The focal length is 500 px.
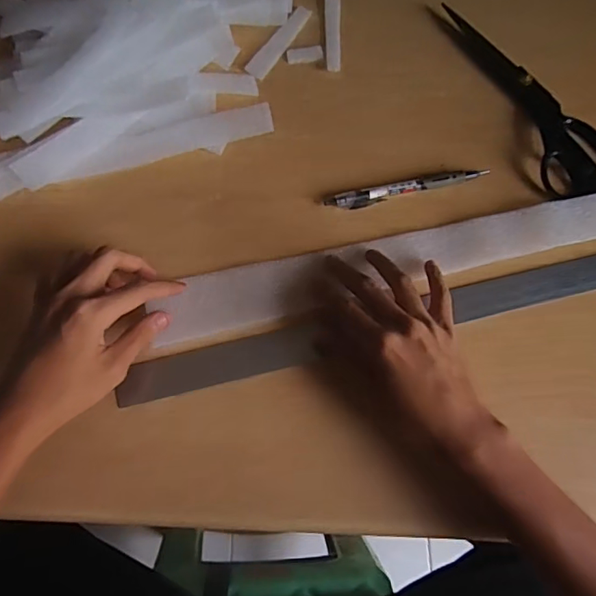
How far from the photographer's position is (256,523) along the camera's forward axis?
0.347 metres

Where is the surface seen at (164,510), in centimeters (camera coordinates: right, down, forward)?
(-9.3, 14.7, 34.8)

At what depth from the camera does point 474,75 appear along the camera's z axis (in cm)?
48.4

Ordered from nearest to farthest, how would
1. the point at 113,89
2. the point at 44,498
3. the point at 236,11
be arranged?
the point at 44,498 < the point at 113,89 < the point at 236,11

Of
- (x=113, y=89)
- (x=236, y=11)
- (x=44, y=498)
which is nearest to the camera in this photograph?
(x=44, y=498)

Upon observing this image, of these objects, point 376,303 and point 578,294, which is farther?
point 578,294

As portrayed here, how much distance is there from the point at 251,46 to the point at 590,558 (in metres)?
0.487

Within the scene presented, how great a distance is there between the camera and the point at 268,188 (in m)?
0.438

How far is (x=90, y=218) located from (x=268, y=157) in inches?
6.42

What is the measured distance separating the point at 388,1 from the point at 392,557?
2.215ft

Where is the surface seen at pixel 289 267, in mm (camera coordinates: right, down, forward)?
(-7, -25, 404)

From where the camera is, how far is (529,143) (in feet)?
1.522

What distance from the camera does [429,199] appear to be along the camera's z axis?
43.3 cm

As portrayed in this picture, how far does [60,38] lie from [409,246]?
34.6 centimetres

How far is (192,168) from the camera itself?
437 mm

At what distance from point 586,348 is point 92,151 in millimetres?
440

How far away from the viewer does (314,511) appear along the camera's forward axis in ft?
1.126

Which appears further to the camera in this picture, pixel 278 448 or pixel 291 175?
pixel 291 175

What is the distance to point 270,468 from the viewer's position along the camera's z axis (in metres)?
0.353

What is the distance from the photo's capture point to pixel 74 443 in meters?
0.348

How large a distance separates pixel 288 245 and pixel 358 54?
8.30 inches

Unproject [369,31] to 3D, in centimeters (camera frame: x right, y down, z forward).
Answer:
(7.1, -26.5, 49.5)

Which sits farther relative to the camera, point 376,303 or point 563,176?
point 563,176
